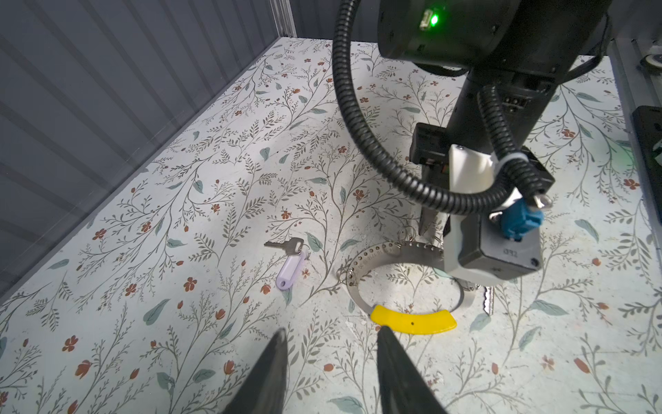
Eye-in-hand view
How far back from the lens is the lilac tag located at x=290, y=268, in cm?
27.9
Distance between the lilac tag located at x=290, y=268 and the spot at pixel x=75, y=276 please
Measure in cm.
30.8
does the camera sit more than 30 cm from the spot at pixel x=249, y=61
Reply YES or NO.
YES.
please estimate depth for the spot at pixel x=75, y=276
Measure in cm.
32.0
